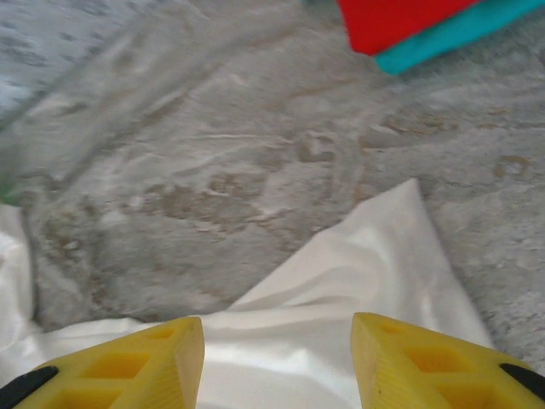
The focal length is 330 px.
### How far off is the surface at (428, 387) from whoever took this picture (inches)?
2.2

### Need to know if the teal shirt at (460, 38) is further from the camera than the surface at (94, 298).
No

### How far away does the folded red shirt at (399, 17) sit from the point where this was shot (inches)?
6.6

### depth of the surface at (12, 169)
Measure in inches.
16.3

### Which is nearer to us in this shot, the surface at (396, 38) or the surface at (283, 316)?
surface at (396, 38)

### The surface at (180, 226) or the surface at (410, 99), farther from camera?
surface at (180, 226)

